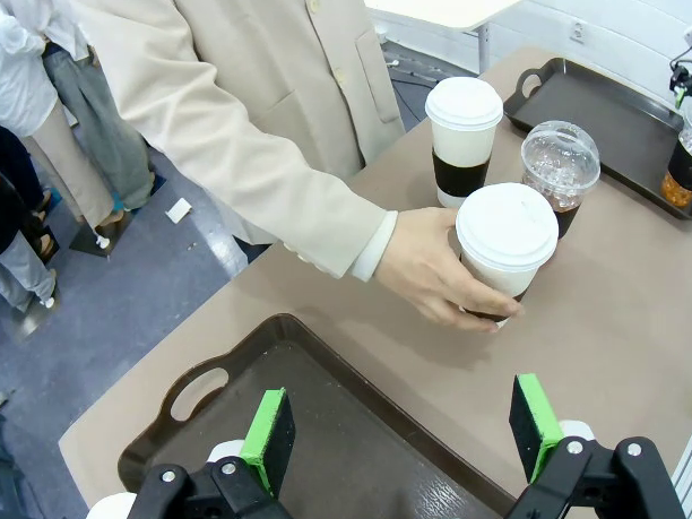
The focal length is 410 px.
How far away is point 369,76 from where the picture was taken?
0.576 meters

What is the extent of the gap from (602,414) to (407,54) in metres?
2.735

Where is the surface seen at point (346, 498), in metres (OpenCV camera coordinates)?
(0.001, 0.240, 0.365)

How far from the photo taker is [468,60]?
231.3 cm

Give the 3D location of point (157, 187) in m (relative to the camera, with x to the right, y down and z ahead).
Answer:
(-1.047, -0.406, 2.099)

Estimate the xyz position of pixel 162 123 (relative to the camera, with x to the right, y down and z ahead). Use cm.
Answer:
(-18.8, -14.0, 37.7)

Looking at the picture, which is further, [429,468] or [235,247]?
[235,247]

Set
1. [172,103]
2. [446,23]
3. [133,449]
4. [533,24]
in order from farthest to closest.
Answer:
[533,24] → [446,23] → [133,449] → [172,103]

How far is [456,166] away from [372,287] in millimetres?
180

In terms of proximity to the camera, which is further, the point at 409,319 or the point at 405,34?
the point at 405,34

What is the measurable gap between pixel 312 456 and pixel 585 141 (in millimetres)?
434

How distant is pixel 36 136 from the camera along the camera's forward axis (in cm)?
137.1

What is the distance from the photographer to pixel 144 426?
43.6cm

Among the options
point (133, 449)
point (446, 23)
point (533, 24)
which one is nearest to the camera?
point (133, 449)

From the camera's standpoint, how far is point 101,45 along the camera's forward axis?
0.341m

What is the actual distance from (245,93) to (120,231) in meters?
1.819

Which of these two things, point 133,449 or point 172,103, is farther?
point 133,449

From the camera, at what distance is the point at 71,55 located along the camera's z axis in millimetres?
1327

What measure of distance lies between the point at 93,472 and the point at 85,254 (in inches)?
72.99

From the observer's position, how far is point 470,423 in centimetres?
39.3

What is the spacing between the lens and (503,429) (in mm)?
382

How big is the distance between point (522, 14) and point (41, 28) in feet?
7.611

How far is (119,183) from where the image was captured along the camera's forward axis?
6.255 feet
